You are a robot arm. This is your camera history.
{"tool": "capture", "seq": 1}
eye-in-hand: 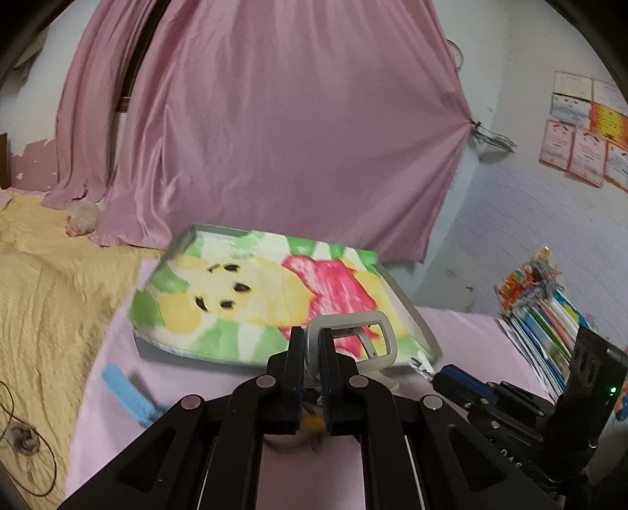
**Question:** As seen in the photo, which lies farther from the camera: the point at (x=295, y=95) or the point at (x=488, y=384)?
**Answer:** point at (x=295, y=95)

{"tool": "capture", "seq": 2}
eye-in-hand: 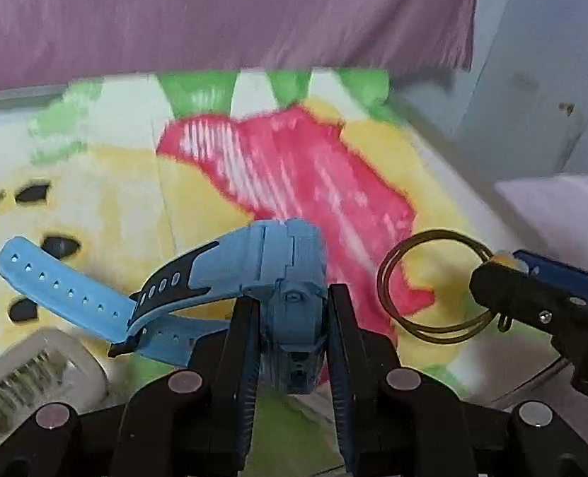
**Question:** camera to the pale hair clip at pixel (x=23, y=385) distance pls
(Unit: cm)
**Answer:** 12.5

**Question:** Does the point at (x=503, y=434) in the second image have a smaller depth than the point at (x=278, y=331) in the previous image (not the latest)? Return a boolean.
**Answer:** true

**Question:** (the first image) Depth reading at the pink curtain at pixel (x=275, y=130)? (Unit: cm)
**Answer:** 82.0

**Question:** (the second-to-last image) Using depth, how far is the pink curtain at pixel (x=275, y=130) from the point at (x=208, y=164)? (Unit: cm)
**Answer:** 29.3

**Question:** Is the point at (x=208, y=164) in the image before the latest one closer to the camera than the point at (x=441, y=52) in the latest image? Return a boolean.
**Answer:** true

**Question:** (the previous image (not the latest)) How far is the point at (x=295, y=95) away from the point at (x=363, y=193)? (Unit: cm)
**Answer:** 52.4

